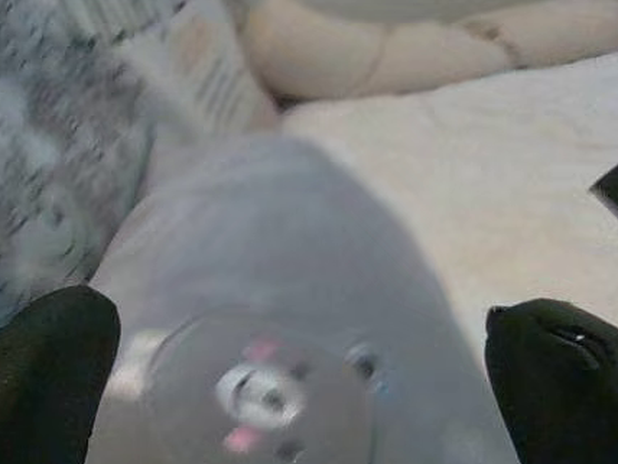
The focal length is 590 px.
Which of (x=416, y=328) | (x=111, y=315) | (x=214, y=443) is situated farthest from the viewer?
(x=416, y=328)

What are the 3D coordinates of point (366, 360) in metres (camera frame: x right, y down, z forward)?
(0.021, 0.049, 0.224)

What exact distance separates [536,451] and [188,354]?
13.1 centimetres

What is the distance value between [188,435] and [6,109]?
20.4 centimetres

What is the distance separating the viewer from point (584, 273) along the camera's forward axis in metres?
0.558

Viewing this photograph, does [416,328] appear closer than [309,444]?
No

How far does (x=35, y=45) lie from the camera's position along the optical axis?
337 millimetres

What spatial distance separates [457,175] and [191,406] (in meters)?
0.674

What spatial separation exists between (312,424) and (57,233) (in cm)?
17.8

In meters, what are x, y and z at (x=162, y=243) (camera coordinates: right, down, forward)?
(-0.066, 0.005, 0.264)

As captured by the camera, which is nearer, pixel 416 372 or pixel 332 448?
pixel 332 448

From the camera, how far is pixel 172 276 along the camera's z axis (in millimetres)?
236

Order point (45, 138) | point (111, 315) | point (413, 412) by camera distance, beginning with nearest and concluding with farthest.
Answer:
point (111, 315) → point (413, 412) → point (45, 138)

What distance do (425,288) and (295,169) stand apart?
102mm

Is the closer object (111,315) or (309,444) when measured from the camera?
(111,315)

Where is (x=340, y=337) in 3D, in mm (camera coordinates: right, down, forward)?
(12, 41, 228)

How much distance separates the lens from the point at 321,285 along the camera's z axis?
0.254 m

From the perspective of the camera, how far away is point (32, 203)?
28.3 cm

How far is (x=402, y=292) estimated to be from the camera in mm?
296

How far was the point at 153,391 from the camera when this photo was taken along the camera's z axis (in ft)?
0.592

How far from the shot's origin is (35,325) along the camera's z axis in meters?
0.080

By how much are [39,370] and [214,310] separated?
0.149 m

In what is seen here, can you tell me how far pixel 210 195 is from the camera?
30.5 centimetres
